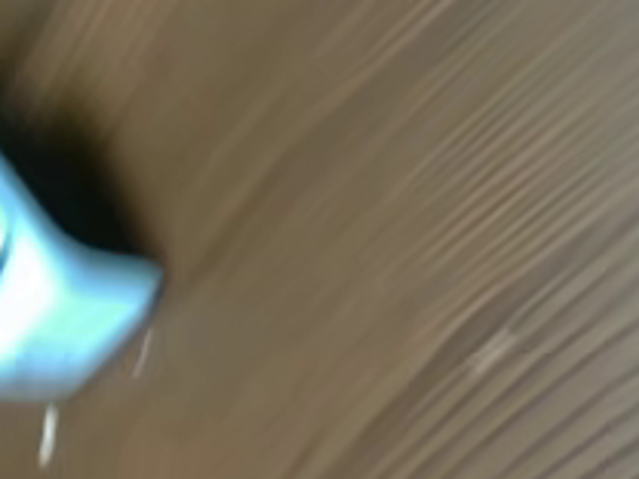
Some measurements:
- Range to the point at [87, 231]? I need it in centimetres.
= 45.3
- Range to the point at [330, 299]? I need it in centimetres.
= 38.7
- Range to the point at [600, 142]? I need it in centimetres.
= 31.1
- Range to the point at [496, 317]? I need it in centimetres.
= 33.6
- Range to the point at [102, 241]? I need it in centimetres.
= 45.4
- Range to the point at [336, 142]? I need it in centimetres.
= 38.5
